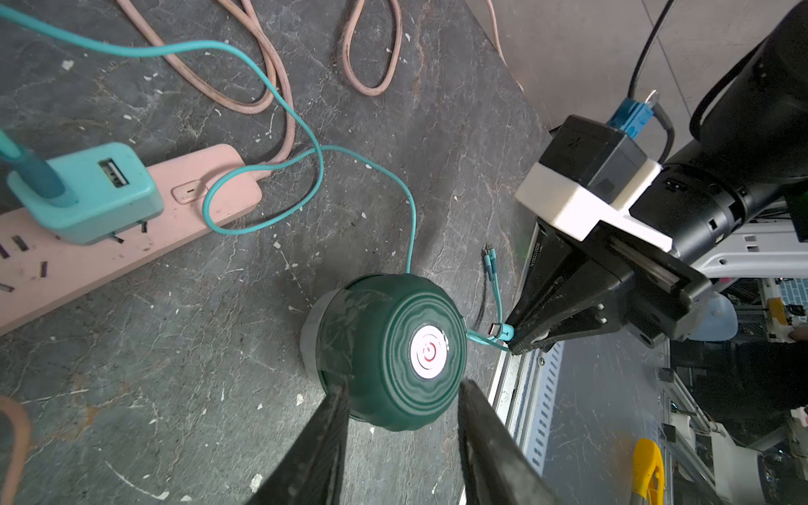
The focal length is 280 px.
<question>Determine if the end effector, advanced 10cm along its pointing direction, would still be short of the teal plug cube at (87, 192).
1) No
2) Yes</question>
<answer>1</answer>
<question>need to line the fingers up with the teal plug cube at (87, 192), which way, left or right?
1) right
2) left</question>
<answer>2</answer>
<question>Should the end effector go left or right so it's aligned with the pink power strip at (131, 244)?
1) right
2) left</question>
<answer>2</answer>
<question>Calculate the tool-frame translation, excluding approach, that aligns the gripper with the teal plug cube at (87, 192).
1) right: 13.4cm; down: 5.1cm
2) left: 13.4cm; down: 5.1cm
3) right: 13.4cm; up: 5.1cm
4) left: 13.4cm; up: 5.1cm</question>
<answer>4</answer>
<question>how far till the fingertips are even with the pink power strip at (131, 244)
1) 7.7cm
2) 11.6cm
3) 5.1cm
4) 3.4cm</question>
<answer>1</answer>
